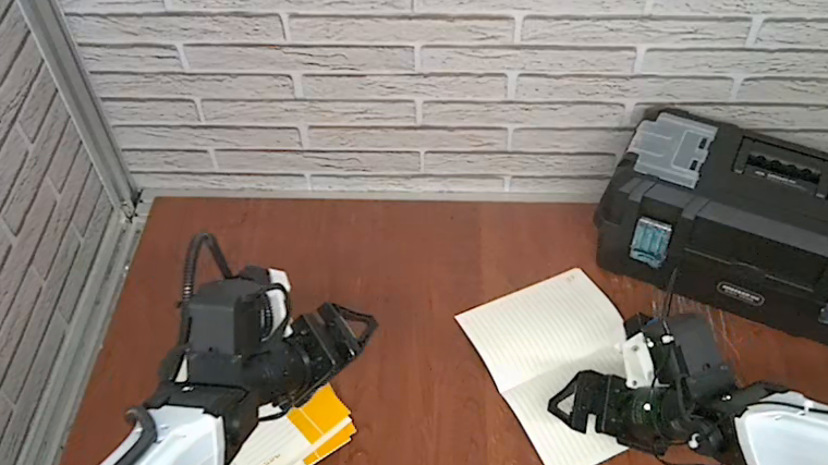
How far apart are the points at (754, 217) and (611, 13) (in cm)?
32.3
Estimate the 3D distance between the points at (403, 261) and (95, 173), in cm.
48.5
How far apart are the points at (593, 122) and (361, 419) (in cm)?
55.0
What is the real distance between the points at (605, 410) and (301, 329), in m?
0.328
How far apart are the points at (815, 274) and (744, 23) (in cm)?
34.8
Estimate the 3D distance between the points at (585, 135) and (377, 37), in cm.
34.1
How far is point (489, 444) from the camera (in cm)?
97.0
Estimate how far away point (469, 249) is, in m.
1.177
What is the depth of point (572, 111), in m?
1.156
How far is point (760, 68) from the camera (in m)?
1.099
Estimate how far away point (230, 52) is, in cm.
107.7
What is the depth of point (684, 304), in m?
1.107
